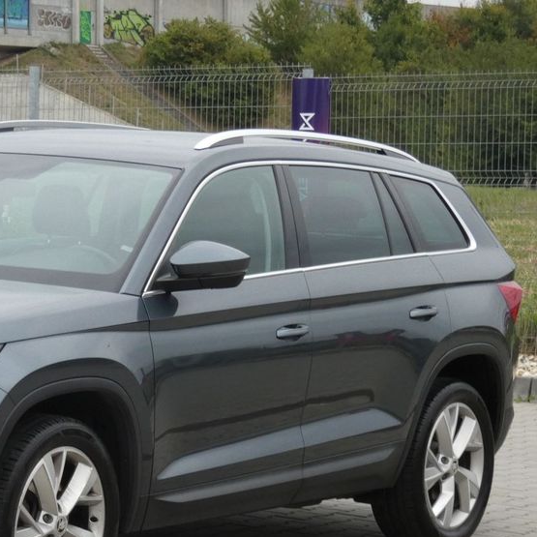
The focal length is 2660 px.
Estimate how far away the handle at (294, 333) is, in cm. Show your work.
Opposite edges: (275, 332), (309, 331)
True size ≈ 11.9 cm
Apparent size = √((309 - 275)² + (332 - 331)²) = 34 px
Distance = focal length · true size / apparent size = 2660 · 11.9 / 34 = 931.0 cm
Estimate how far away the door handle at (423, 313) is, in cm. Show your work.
Opposite edges: (408, 313), (437, 313)
True size ≈ 11.2 cm
Apparent size = 437 - 408 = 29 px
Distance = focal length · true size / apparent size = 2660 · 11.2 / 29 = 1027.3 cm
